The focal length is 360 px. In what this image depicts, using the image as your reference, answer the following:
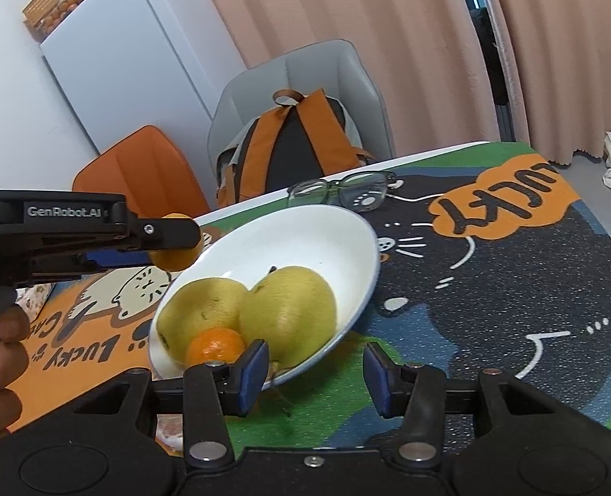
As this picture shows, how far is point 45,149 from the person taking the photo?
96.1cm

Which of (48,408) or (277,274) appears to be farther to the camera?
(48,408)

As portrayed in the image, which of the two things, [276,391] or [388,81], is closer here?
[276,391]

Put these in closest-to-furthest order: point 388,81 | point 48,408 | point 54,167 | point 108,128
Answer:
point 48,408, point 54,167, point 108,128, point 388,81

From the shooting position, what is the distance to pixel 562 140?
130.8cm

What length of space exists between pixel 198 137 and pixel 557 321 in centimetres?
113.2

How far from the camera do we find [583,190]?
122.7 cm

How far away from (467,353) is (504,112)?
5.211 ft

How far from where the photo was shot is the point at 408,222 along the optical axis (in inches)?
12.94

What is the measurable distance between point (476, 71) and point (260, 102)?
0.981 metres

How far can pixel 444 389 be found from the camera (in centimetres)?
8.0

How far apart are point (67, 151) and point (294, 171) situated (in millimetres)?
944

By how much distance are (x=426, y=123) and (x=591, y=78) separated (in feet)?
2.845

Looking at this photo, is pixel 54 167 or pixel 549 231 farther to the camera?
pixel 54 167

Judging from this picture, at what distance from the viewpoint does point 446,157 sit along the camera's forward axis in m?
0.397

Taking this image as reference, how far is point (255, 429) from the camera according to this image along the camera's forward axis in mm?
218

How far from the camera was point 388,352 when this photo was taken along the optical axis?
0.227m

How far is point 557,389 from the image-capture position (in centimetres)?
15.1

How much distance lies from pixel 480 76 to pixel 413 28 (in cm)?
34.5

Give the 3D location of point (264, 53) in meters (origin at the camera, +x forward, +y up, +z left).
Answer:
(1.353, 0.830, 0.178)

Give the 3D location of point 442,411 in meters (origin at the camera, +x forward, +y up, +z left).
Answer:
(0.069, -0.036, -0.030)

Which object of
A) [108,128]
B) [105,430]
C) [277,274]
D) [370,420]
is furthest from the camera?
[108,128]

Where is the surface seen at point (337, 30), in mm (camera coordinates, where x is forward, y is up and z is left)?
(1245, 880, -122)
